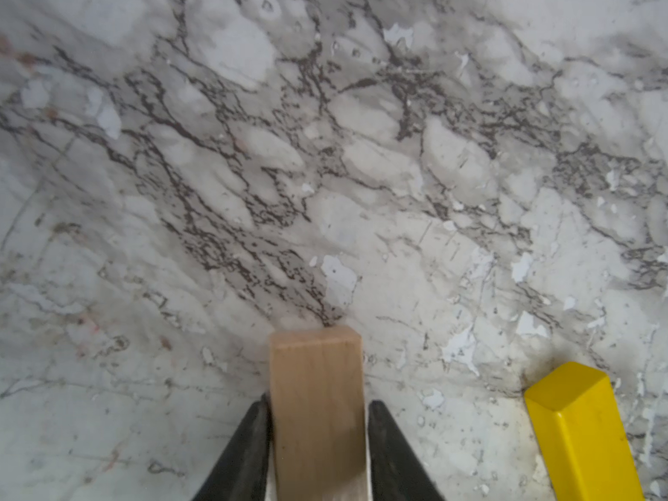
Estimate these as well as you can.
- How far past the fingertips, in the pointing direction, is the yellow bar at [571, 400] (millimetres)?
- 13 mm
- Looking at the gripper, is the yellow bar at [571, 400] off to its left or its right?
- Right
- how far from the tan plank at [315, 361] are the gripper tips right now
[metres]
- 0.023 m
